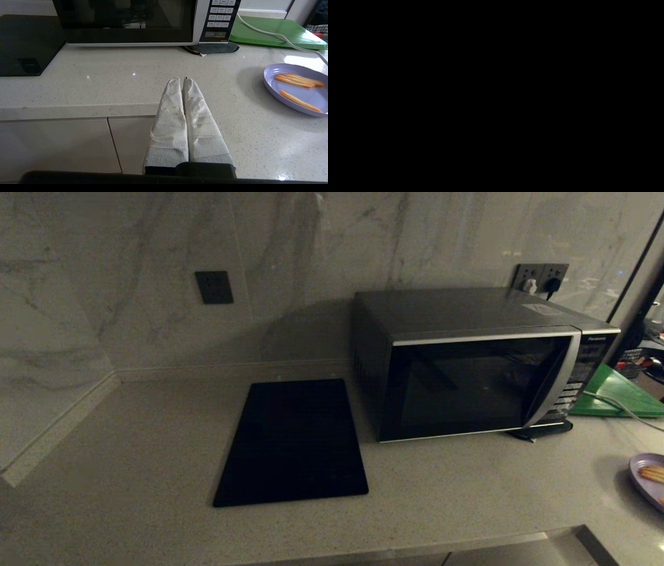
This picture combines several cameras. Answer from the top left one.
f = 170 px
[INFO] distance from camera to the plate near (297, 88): 17 inches.
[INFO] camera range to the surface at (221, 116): 13 inches.
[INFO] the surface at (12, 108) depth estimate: 13 inches.
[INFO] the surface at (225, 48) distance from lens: 21 inches.
